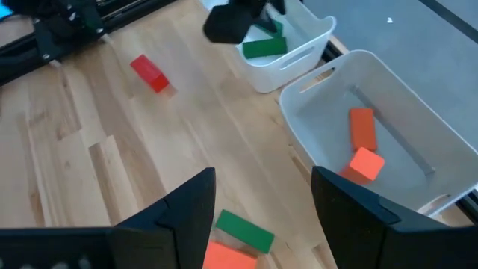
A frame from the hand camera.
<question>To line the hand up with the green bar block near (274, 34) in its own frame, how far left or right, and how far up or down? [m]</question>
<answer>Right 0.045 m, then up 0.073 m</answer>
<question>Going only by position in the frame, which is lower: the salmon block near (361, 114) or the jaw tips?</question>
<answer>The jaw tips</answer>
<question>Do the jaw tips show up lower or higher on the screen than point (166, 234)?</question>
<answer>Higher</answer>
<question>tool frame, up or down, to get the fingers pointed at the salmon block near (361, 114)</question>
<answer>Down</answer>
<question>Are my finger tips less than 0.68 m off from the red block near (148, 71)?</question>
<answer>Yep</answer>
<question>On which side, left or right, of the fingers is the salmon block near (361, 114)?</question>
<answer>Right</answer>
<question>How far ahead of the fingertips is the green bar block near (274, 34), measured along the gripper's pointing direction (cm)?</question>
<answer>Around 36.8 cm</answer>
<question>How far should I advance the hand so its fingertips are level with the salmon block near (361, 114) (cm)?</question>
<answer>Around 23.4 cm</answer>
